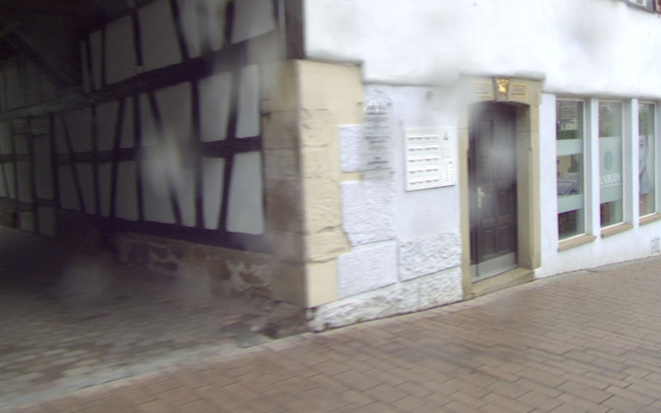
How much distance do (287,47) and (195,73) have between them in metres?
1.91

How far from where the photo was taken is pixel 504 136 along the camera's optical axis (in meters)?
7.97

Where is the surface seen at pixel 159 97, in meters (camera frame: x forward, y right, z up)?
(7.23, -2.12, 1.30)

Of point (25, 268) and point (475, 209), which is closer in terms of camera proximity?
point (475, 209)

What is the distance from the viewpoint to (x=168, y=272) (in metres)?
7.35

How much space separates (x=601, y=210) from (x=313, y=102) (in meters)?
5.92

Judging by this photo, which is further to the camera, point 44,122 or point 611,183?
point 44,122

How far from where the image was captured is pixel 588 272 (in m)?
8.24

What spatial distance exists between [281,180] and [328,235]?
64 centimetres

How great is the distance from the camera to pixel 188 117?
6.75 metres

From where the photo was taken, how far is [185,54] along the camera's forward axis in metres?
6.68

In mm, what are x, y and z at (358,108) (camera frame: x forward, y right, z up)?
(5477, 262, 883)

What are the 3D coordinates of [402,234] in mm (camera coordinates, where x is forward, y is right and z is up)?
(5959, 731, -273)

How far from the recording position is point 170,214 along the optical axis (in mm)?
7247

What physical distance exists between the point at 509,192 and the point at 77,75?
6.74 metres

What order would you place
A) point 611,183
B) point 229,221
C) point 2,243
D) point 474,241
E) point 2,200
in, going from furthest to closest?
1. point 2,200
2. point 2,243
3. point 611,183
4. point 474,241
5. point 229,221

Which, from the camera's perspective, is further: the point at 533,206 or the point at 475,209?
the point at 533,206

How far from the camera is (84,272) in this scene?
7794 mm

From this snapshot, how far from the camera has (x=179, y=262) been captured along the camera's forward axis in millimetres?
7125

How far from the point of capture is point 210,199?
6.47 m

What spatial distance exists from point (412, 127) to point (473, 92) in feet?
3.76

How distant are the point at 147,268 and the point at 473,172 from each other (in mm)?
4402

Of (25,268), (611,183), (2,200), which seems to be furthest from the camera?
(2,200)
